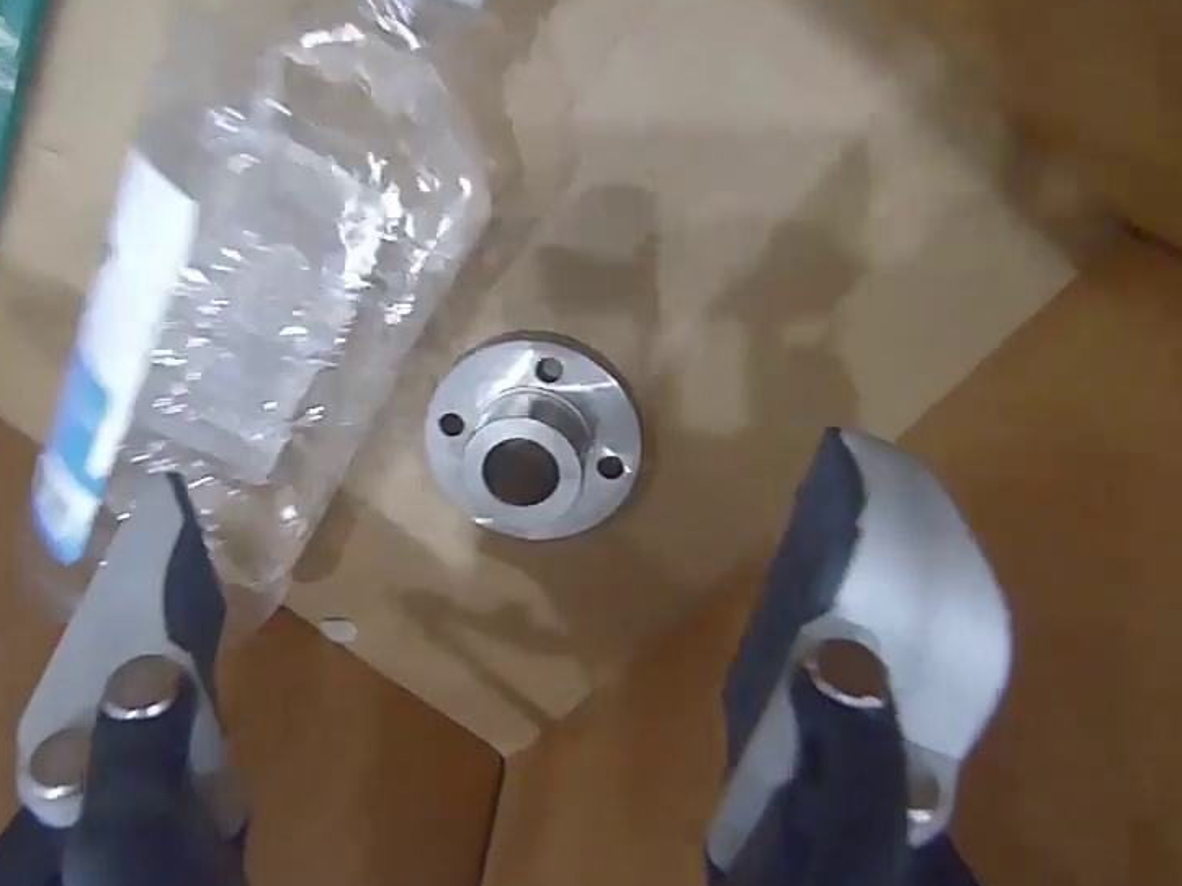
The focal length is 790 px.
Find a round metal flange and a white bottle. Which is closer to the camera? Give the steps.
Round metal flange: at (532, 424), depth ~ 19.1 cm
White bottle: at (299, 208), depth ~ 13.7 cm
Depths: 13.7 < 19.1
Closer to the camera: white bottle
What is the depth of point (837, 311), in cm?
17.6
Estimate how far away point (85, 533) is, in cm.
17.0
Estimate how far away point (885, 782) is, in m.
0.07
